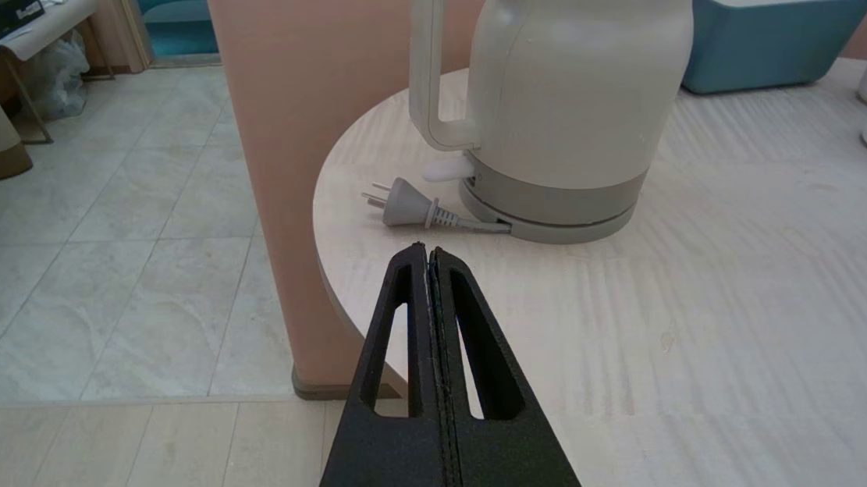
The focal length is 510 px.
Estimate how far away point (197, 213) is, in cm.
158.4
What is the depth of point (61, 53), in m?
1.980
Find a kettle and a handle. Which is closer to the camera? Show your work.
Kettle: pixel (577, 59), depth ≈ 28.0 cm
Handle: pixel (449, 135), depth ≈ 33.3 cm
Depths: 28.0 < 33.3
Answer: kettle
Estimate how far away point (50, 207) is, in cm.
163.6
